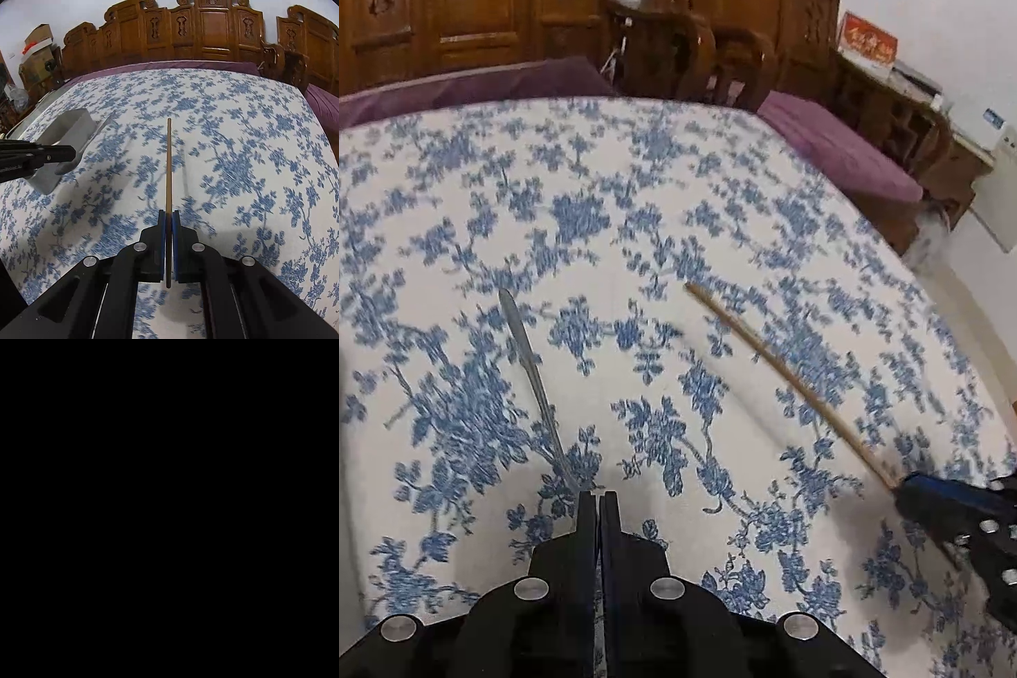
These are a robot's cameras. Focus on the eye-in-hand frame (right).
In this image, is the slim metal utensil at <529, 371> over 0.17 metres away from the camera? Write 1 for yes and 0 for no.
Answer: 1
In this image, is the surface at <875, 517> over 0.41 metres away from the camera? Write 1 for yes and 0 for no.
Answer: 0
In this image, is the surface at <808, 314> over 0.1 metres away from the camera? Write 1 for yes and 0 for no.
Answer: 1
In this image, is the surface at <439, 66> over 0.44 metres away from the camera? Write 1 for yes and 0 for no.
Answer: 1
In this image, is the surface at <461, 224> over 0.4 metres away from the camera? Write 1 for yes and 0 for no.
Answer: 0
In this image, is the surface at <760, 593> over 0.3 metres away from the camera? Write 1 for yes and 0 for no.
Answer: 0
